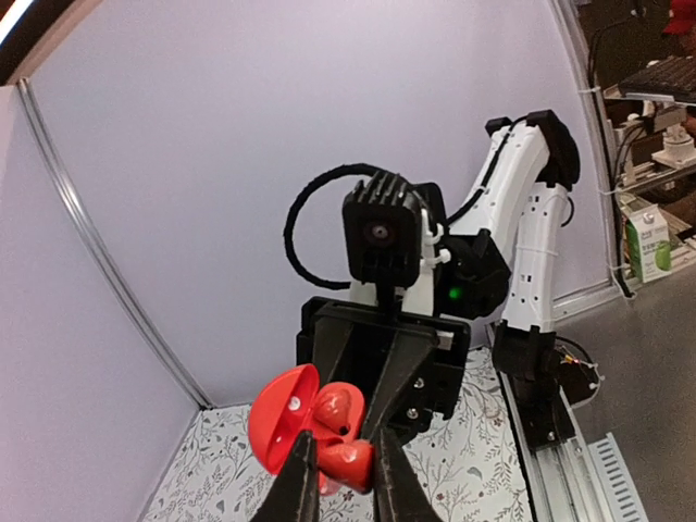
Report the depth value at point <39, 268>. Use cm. 57.8 cm.
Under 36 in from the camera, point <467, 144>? Yes.
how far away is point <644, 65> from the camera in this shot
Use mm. 402 mm.
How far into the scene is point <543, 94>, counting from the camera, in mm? 506 mm.
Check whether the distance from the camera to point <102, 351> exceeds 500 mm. Yes.
